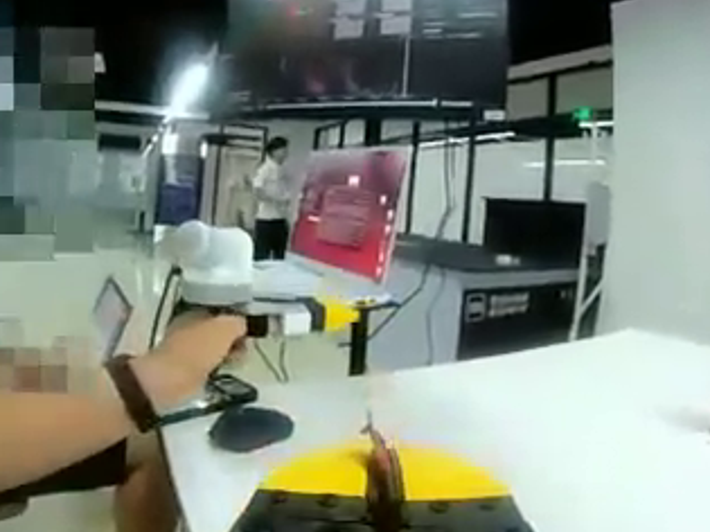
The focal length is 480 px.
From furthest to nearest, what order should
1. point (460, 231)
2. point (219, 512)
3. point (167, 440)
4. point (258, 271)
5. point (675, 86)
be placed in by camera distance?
1. point (460, 231)
2. point (675, 86)
3. point (258, 271)
4. point (167, 440)
5. point (219, 512)

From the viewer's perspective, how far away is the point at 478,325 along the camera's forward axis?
2.429 metres

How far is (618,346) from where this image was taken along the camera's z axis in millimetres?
993

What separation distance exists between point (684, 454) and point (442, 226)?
4610 millimetres

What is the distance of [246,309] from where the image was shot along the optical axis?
43.4cm

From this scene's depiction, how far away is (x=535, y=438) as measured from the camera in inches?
21.74

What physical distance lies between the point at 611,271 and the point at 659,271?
1.087 ft

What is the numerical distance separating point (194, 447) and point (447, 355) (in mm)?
2074

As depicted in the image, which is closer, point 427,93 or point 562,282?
point 427,93

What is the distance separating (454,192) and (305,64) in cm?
424.1

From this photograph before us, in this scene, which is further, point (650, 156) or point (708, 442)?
point (650, 156)

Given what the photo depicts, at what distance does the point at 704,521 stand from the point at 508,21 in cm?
72.2

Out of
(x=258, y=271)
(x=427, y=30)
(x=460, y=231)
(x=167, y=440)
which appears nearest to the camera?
(x=167, y=440)

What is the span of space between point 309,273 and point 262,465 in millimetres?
476

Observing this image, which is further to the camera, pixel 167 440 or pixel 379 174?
pixel 379 174

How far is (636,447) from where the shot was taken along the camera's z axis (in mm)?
503

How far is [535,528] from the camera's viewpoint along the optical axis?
14.46 inches

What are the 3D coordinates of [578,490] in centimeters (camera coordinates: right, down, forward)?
(22.9, 24.3, 42.4)

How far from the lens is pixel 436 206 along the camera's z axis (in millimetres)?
5089

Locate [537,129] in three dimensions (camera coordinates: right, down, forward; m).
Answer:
(1.644, -1.215, 3.950)

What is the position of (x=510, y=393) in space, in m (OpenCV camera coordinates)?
(0.243, 0.207, 0.712)

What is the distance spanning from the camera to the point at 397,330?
2723mm

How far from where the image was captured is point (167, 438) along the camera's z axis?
0.488 meters
